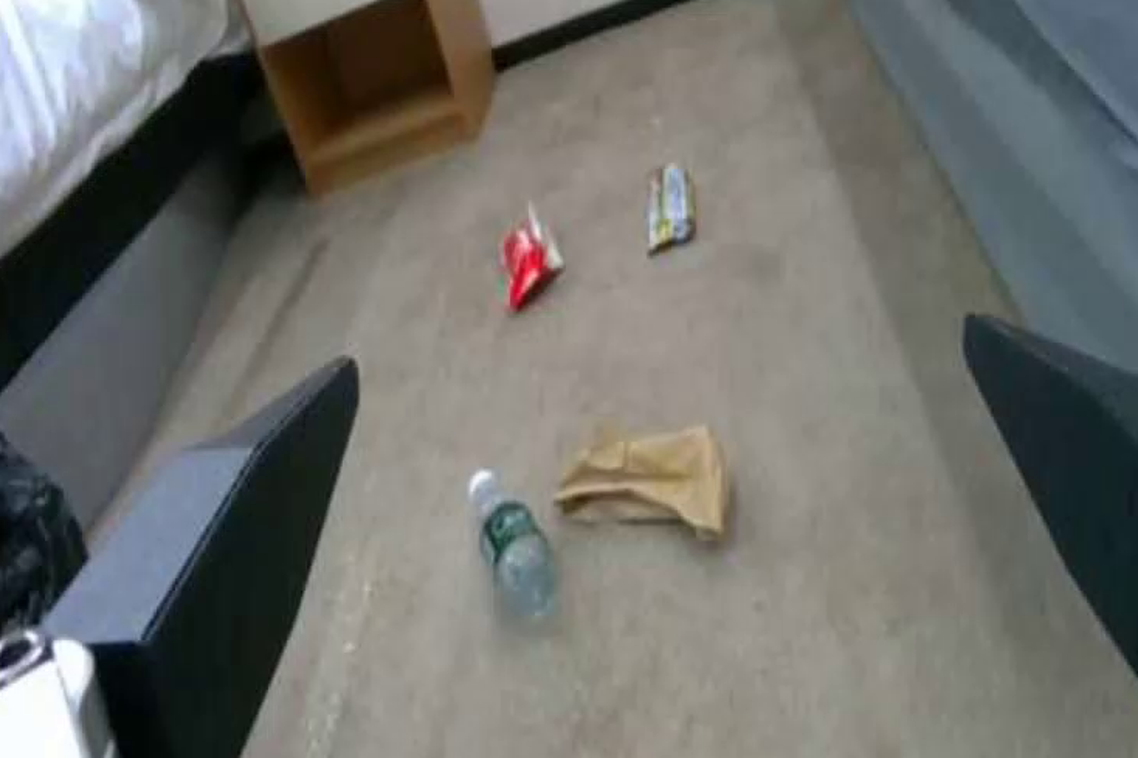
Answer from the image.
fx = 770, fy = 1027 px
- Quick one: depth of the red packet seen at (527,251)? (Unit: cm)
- Its depth is about 114.5 cm.
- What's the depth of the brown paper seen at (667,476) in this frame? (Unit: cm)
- Roughly 74.4 cm from the viewpoint.
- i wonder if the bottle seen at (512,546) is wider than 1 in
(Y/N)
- Y
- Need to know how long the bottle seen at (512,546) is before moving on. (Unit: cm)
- 15.4 cm end to end.
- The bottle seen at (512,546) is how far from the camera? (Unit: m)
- Its depth is about 0.712 m.
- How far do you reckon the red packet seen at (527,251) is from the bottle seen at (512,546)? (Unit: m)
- Roughly 0.484 m in a straight line.
